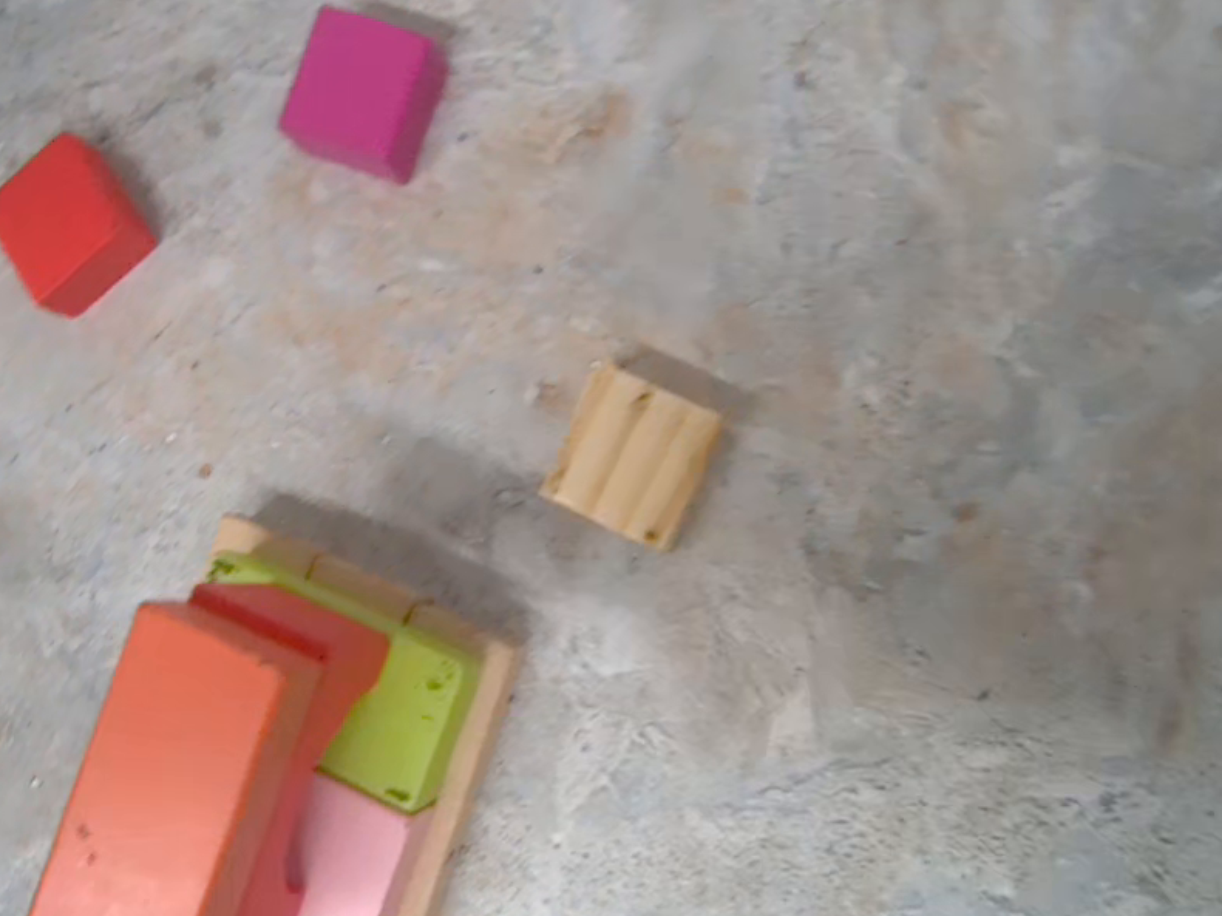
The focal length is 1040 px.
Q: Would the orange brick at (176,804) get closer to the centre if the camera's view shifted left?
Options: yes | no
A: yes
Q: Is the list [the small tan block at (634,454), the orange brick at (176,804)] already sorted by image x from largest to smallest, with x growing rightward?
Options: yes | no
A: yes
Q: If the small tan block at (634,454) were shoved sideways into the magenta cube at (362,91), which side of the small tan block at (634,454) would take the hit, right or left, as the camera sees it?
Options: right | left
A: left
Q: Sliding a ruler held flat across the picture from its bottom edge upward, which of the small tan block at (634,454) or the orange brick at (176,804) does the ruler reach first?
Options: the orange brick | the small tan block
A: the orange brick
